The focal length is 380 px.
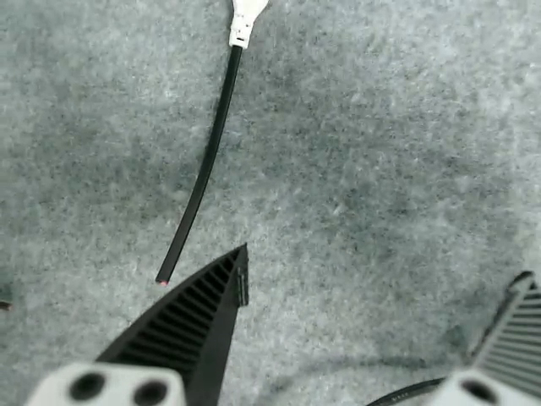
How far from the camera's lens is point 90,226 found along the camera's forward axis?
20.1 centimetres

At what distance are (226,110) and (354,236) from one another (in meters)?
0.09

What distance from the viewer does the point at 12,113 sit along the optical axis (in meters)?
0.20

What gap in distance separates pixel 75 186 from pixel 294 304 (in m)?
0.13

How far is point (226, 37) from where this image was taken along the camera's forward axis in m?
0.20

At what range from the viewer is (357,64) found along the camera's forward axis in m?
0.20

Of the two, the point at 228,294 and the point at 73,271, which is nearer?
the point at 228,294

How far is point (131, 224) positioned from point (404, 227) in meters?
0.14

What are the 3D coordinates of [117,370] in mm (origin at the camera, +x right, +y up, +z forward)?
(-29, -32, 73)

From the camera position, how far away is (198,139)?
0.20 metres

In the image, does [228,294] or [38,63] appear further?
[38,63]

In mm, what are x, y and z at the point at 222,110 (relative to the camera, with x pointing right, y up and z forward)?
(-24, 48, 196)

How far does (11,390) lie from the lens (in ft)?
0.66

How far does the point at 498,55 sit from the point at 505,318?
0.509ft

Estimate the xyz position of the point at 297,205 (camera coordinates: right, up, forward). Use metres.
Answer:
(0.014, -0.001, 0.193)

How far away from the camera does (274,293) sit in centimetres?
19.4

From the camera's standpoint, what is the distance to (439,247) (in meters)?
0.19

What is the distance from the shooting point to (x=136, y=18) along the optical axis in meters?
0.20

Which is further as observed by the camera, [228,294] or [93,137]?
[93,137]

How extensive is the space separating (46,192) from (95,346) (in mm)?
84

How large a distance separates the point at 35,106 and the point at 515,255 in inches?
10.15
